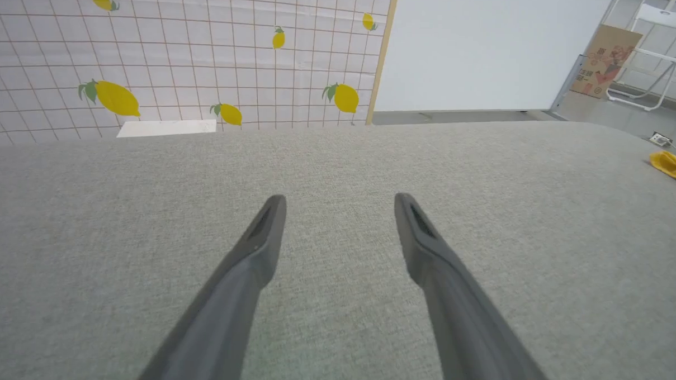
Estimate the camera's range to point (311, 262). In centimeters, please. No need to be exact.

16

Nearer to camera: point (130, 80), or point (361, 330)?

point (361, 330)

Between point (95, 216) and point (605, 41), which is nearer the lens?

point (95, 216)

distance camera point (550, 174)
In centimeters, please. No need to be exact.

28

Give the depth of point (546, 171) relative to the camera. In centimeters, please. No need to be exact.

29

